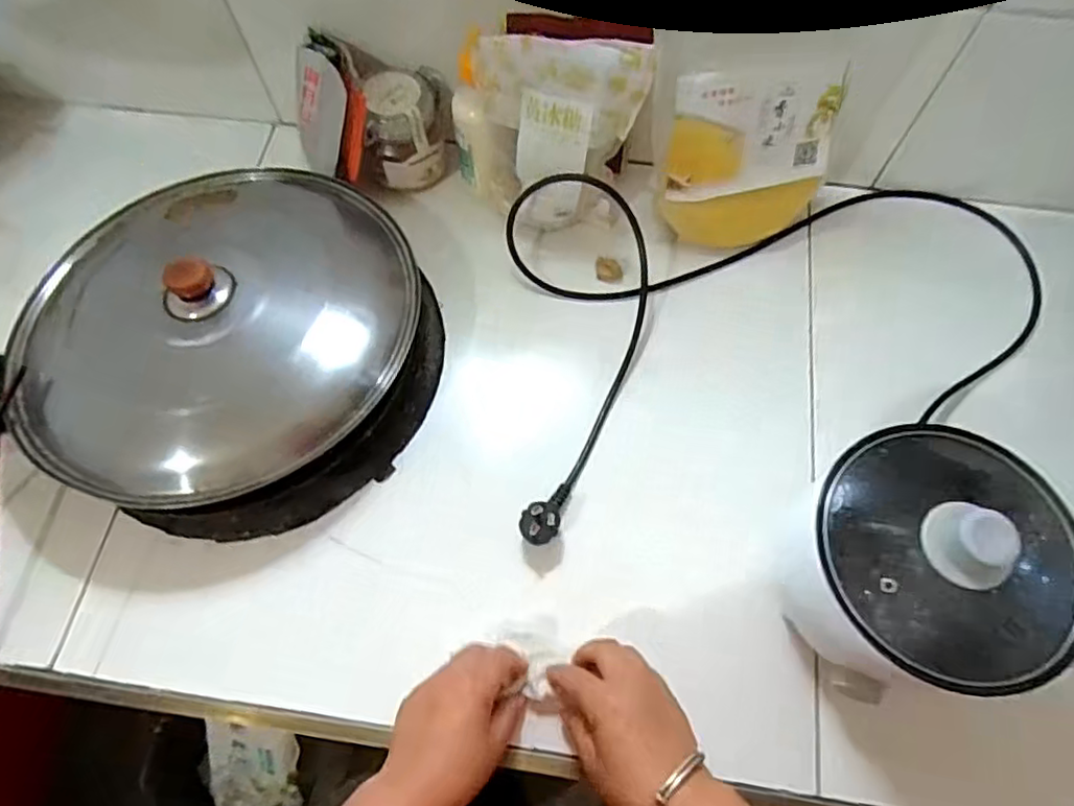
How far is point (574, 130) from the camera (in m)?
0.59
